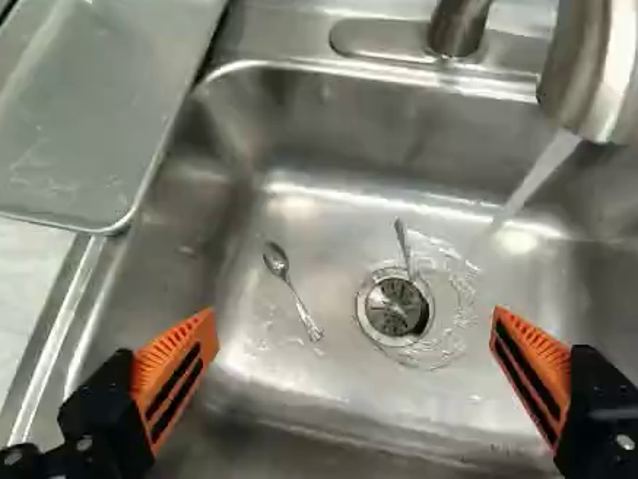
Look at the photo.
Please estimate how far the drain at 394,307 lies from the faucet at 608,32. (in centimeters)

approx. 41.3cm

Quick one: depth of the faucet at 608,32 (centimeters)?

approx. 12.5cm

Tell which is farther away: the metal tray at 67,105 or the drain at 394,307.

the drain

depth of point 208,332
(in centimeters)

approx. 18.1cm

Does the camera see point 460,230 from a shorter distance than point 158,270?

no

Distance, point 208,332 to point 302,101 (centimeters)?

approx. 31.4cm

For this image, determine the depth of point 302,101. (in centimeters)

approx. 41.1cm

